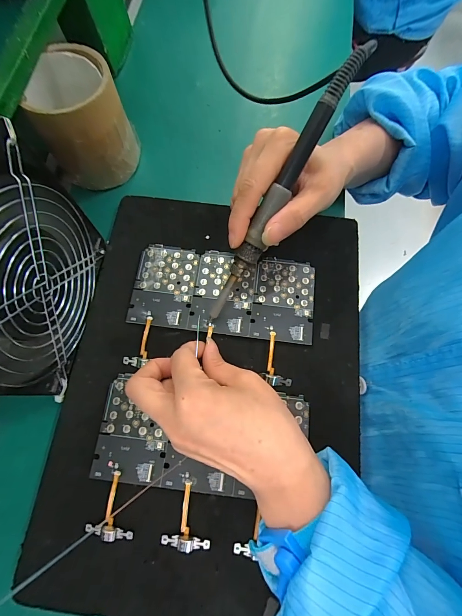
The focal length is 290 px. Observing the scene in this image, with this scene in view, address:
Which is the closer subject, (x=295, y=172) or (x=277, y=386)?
(x=295, y=172)

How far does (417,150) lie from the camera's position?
27.1cm

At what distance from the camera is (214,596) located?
20.8 cm

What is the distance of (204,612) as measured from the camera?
20.4 centimetres

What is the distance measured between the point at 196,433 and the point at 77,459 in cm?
12.6

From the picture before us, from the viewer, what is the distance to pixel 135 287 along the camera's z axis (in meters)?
0.271

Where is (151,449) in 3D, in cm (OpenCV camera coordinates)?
(-6.3, 11.2, 22.9)

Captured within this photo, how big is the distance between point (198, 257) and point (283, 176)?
11.2cm

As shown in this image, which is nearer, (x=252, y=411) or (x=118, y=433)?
(x=252, y=411)

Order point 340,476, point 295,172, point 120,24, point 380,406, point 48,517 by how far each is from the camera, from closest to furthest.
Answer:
1. point 340,476
2. point 295,172
3. point 48,517
4. point 380,406
5. point 120,24

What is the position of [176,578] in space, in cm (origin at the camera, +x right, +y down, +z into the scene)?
(-3.9, 19.5, 20.8)

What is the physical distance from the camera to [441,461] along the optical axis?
0.638 ft

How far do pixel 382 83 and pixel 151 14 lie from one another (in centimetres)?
35.1

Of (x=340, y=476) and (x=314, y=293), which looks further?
(x=314, y=293)

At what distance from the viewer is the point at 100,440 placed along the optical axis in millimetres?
231

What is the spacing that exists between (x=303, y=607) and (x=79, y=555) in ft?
0.535

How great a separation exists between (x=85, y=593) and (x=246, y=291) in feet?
0.832

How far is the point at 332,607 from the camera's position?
0.441 feet

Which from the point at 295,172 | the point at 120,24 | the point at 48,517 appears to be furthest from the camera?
the point at 120,24

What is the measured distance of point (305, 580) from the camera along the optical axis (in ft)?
0.469

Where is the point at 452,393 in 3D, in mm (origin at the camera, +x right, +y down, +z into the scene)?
(159, 62, 207)

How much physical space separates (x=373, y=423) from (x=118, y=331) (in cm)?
25.7

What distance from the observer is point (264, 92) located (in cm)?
37.4
